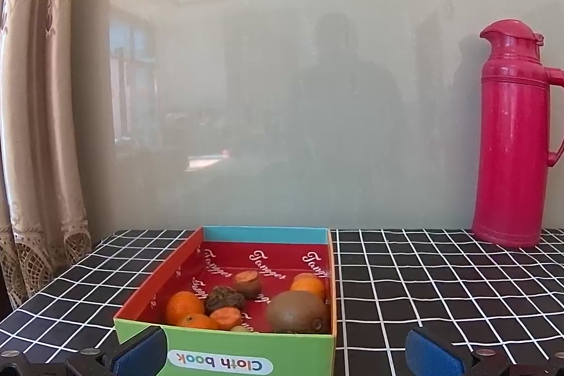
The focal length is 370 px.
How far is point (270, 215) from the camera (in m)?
0.673
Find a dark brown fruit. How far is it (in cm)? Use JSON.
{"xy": [221, 297], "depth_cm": 34.8}
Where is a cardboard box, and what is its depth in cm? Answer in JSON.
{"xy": [259, 361], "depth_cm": 24.2}
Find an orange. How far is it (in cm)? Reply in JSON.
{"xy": [183, 304], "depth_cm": 32.0}
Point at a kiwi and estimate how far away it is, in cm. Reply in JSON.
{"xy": [294, 310], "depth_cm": 29.5}
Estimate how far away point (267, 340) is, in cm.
23.4
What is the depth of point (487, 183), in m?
0.539
